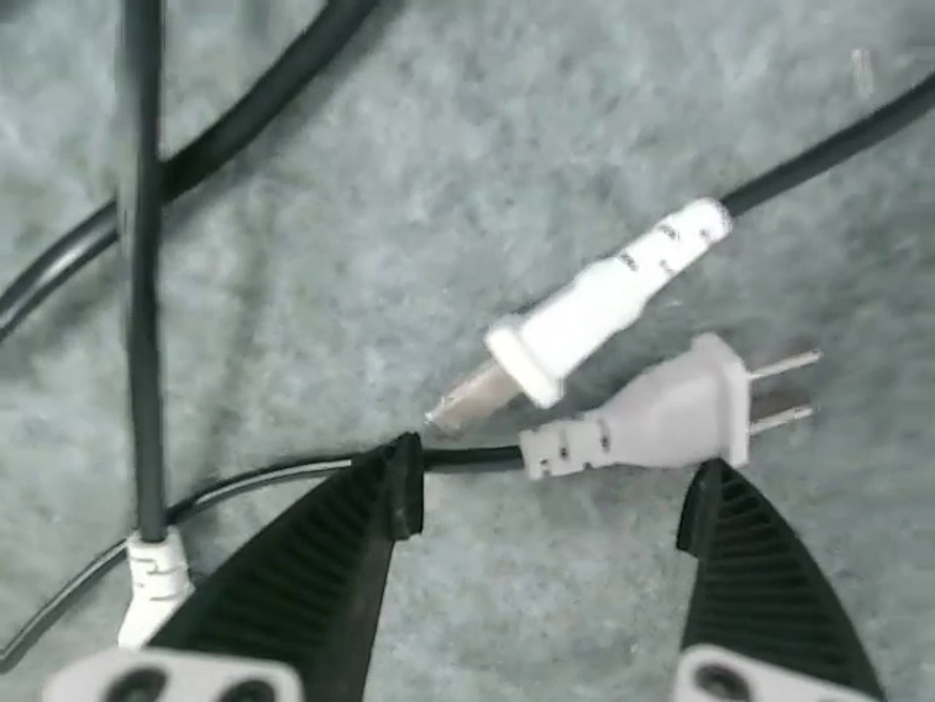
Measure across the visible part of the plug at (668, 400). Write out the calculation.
Actual span ≈ 1.9 cm
Edge pixels: (666, 361), (672, 467)
Apparent span = √((672 − 666)² + (467 − 361)²) = 106 px
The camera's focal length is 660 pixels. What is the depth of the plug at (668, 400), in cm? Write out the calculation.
Distance = focal length × actual span ÷ apparent span = 660 × 1.9 ÷ 106 = 11.8 cm
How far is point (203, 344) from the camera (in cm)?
11.5
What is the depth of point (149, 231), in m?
0.092
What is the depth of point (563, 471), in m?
0.114
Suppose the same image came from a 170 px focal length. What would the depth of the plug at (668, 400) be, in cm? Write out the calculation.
Distance = focal length × actual span ÷ apparent span = 170 × 1.9 ÷ 106 = 3.0 cm
